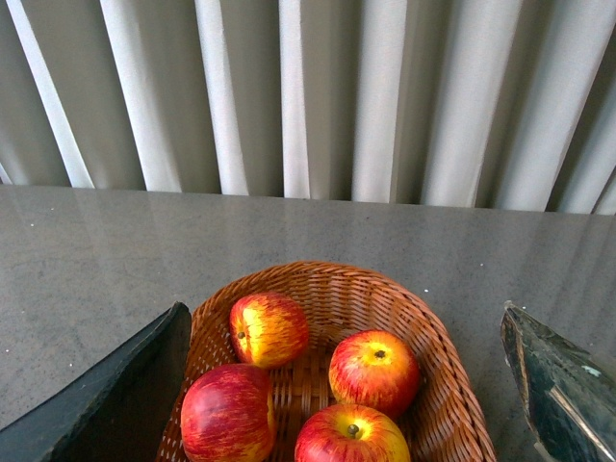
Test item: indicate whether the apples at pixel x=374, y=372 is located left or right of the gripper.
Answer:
right
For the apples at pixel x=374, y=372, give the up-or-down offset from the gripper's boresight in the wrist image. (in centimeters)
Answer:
down: 15.4
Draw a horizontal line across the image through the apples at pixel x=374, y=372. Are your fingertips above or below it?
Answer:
above
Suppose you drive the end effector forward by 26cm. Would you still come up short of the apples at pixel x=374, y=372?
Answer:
no
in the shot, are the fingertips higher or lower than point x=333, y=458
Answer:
higher
